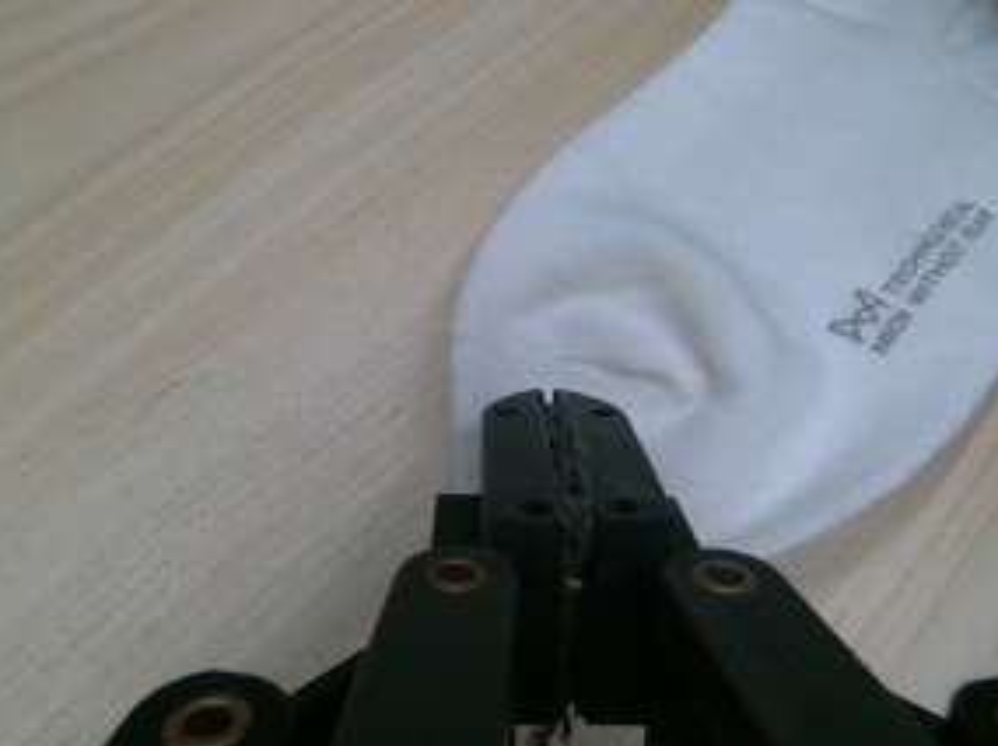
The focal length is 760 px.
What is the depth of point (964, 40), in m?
0.160
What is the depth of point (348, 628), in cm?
10.6
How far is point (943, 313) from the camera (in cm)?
12.4
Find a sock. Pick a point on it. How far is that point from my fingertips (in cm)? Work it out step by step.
Where the fingertips would meet: at (548, 471), depth ~ 11.4 cm
Sock: at (765, 267), depth ~ 12.1 cm
Forward = object depth - fingertip depth = 12.1 - 11.4 = 0.7 cm
Right of the fingertips ~ 3.5 cm
Down from the fingertips ~ -3.2 cm
Distance = sqrt(forward**2 + right**2 + down**2) = sqrt(0.7**2 + 3.5**2 + (-3.2)**2) = 4.8 cm
